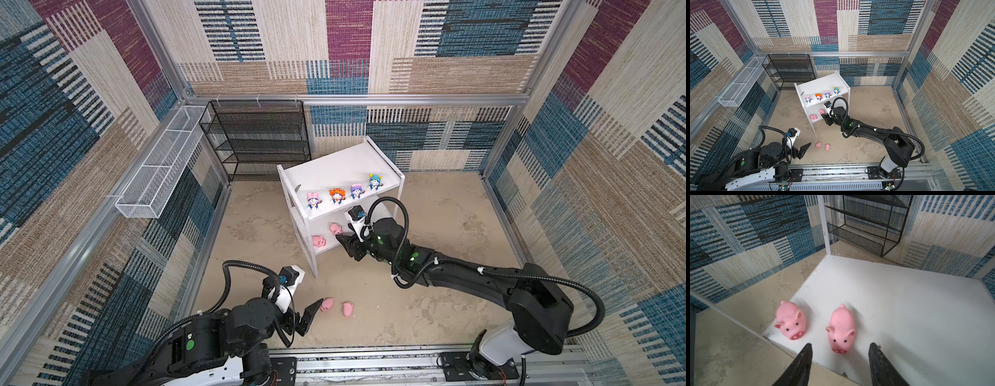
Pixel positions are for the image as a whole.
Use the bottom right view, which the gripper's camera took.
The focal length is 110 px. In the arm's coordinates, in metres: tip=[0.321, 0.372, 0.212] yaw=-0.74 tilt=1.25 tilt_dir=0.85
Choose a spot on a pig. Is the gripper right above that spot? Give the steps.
Pig: pixel (841, 328)
Spot straight below the gripper: (841, 361)
Offset right in the image ≈ 0.001 m
Offset up in the image ≈ 0.023 m
Image right, in the arm's axes = (cos(yaw), sin(yaw)) = (cos(-0.74), sin(-0.74)) = (0.738, -0.674)
Image up, in the arm's axes = (-sin(yaw), cos(yaw)) = (0.674, 0.738)
Move = offset right · image right + offset up · image up = 0.001 · (0.738, -0.674) + 0.023 · (0.674, 0.738) = (0.016, 0.016) m
Goal = tip + move = (0.321, 0.372) + (0.016, 0.016) = (0.337, 0.388) m
Distance to move = √(0.016² + 0.016²) = 0.023 m
Lined up (within 0.02 m)? 0.023 ≥ 0.02, so no
